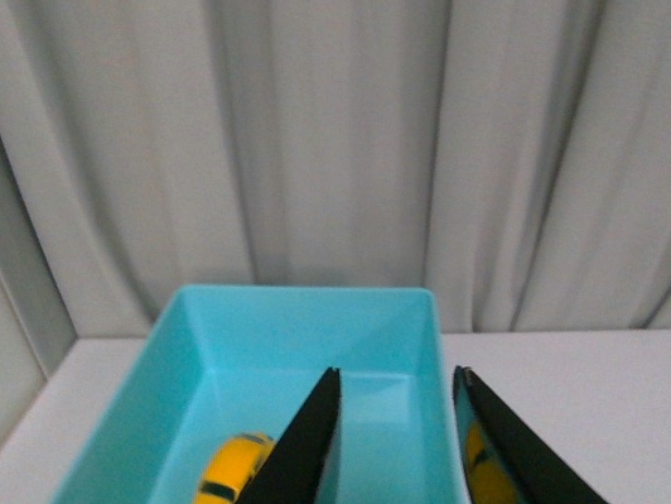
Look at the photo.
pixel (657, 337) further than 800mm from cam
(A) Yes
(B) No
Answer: (B) No
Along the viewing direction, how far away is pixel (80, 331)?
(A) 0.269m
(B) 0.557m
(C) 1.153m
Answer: (B) 0.557m
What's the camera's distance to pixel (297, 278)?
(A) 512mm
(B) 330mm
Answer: (A) 512mm
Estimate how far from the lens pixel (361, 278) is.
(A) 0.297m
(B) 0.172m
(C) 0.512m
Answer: (C) 0.512m
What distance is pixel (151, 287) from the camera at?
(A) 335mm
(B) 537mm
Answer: (B) 537mm
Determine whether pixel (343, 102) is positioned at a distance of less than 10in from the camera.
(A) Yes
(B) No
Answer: (B) No
